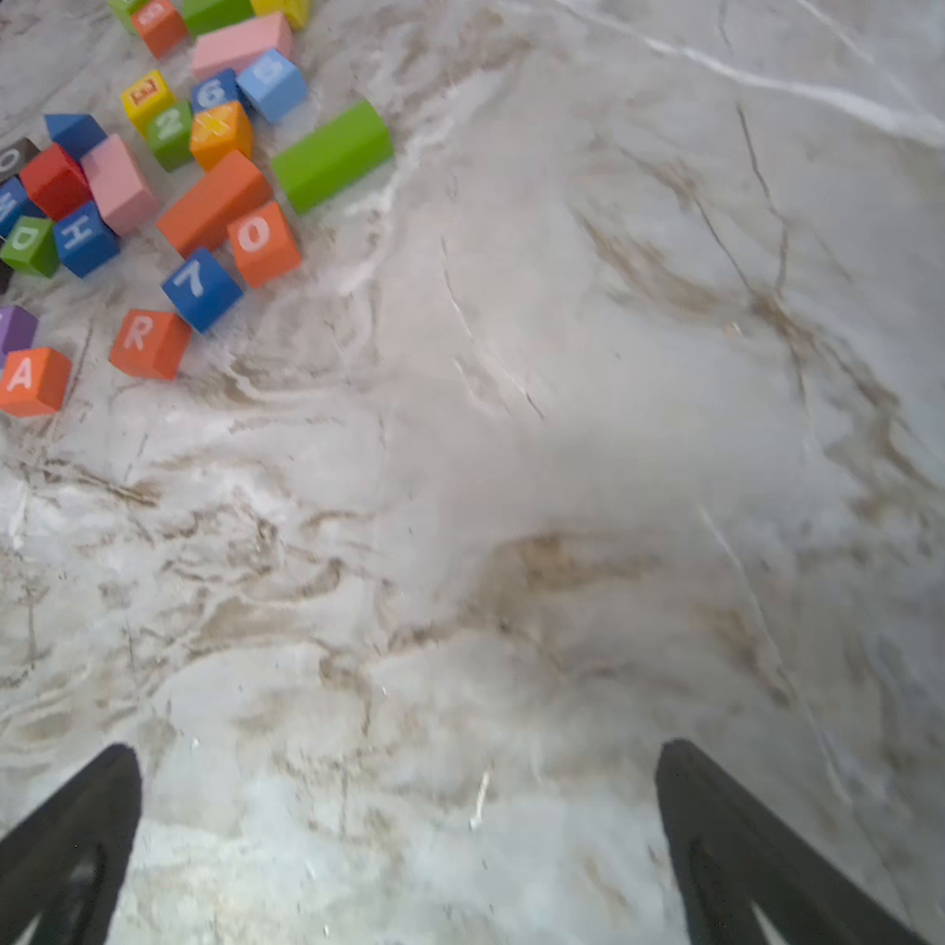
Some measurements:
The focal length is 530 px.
Can the hand, opened 2 centimetres, get around the block near (35, 376)?
Answer: no
Give me the depth of the block near (35, 376).
Answer: around 27.4 centimetres
